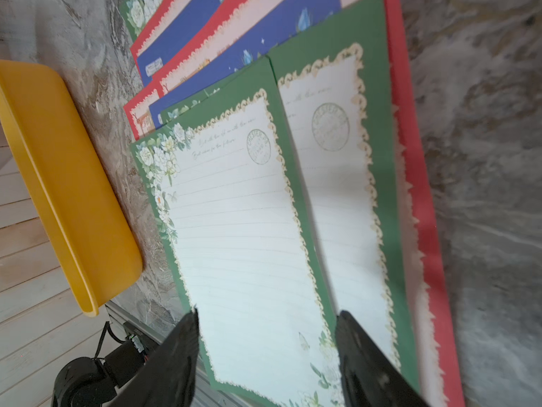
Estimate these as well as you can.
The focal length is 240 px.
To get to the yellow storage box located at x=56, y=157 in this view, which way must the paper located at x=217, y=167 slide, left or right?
left
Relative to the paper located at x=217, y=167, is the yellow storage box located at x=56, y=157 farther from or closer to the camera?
farther
